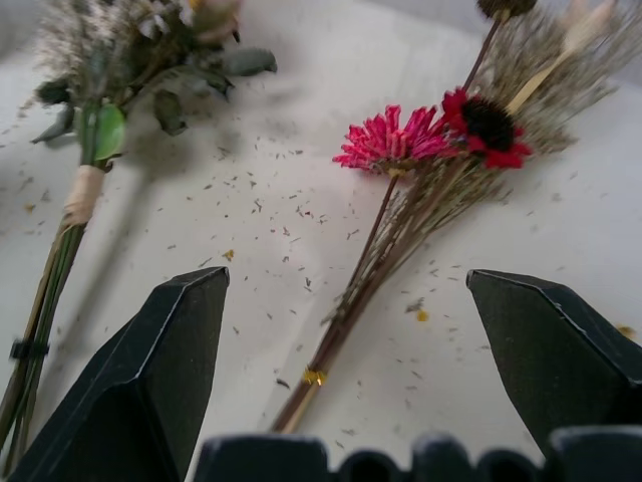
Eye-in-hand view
(1) I need to know: is pixel 289,23 over 10 centimeters from the camera? Reply YES or NO.
Solution: YES
(2) How far into the scene is pixel 583,159, counting from the camera? I need it in centimetres.
Solution: 22.6
(3) Please report the distance between the lens and pixel 166,41. I need it in centimetres.
Solution: 19.7
